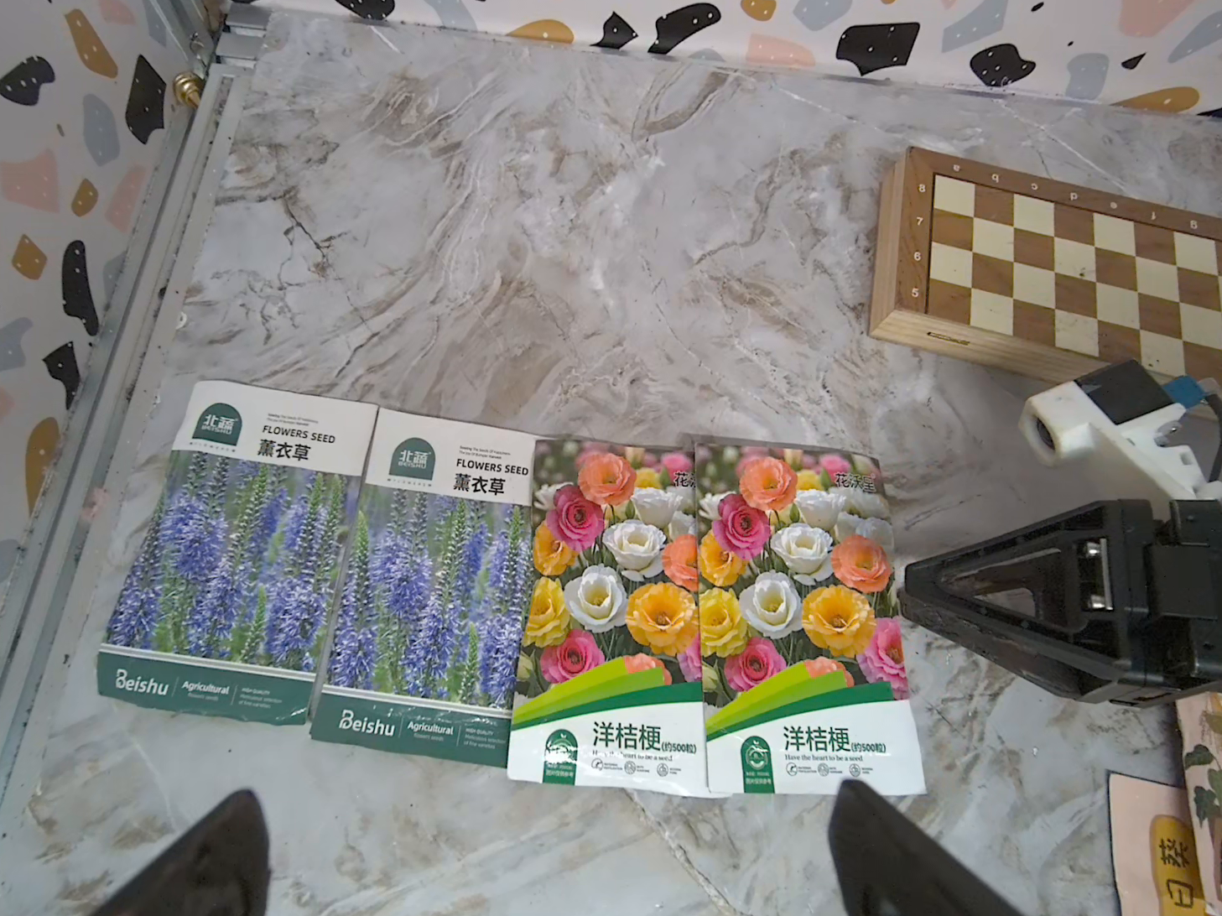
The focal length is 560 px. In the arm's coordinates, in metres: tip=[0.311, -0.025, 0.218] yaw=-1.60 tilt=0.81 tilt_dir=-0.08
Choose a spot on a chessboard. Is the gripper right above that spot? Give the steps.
Chessboard: at (1033, 276)
Where the gripper would land: (531, 743)
Error right in the picture: about 0.308 m
Error up in the picture: about 0.251 m
Picture right, in the arm's axes = (cos(yaw), sin(yaw)) = (cos(-1.60), sin(-1.60)) = (-0.029, -1.000)
Picture up, in the arm's axes = (-sin(yaw), cos(yaw)) = (1.000, -0.029)
Move = error right * picture right + error up * picture up = 0.308 * (-0.029, -1.000) + 0.251 * (1.000, -0.029) = (0.242, -0.315) m
Goal = tip + move = (0.311, -0.025) + (0.242, -0.315) = (0.553, -0.340) m
Distance to move = sqrt(0.242^2 + (-0.315)^2) = 0.397 m
Lined up (within 0.02 m)? 0.397 >= 0.02, so no
